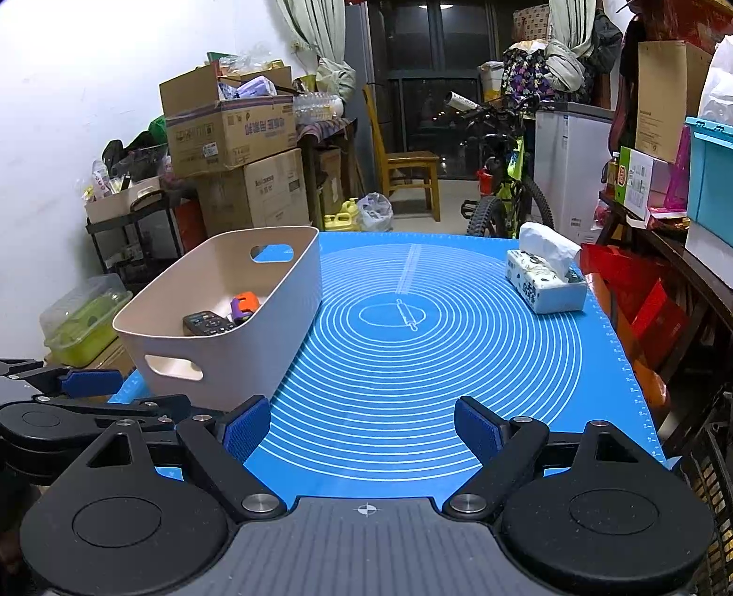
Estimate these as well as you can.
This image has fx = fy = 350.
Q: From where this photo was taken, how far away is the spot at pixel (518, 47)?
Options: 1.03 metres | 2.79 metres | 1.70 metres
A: 1.70 metres
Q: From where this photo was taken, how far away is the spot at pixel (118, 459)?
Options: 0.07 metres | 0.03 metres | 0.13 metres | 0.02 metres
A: 0.07 metres
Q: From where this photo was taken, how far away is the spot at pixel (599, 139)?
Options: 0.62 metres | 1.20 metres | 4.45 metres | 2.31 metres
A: 1.20 metres
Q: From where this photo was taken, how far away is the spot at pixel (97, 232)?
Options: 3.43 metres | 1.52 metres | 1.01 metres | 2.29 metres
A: 1.01 metres
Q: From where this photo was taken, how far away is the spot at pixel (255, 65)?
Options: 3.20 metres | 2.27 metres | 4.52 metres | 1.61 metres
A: 1.61 metres
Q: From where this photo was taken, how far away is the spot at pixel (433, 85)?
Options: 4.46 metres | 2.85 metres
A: 2.85 metres
